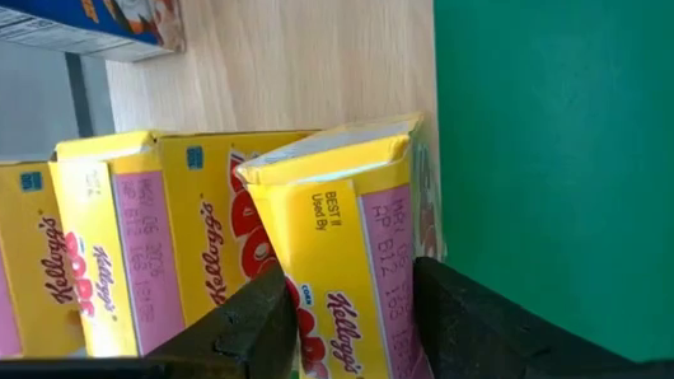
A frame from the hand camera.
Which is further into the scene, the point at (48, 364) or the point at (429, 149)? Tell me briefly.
The point at (429, 149) is deeper.
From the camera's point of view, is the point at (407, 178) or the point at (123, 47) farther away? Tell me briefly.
It's the point at (123, 47).
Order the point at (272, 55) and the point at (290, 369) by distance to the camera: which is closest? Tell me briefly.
The point at (290, 369), by the look of it.
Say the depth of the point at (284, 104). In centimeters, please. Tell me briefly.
Maybe 22.1 centimetres.
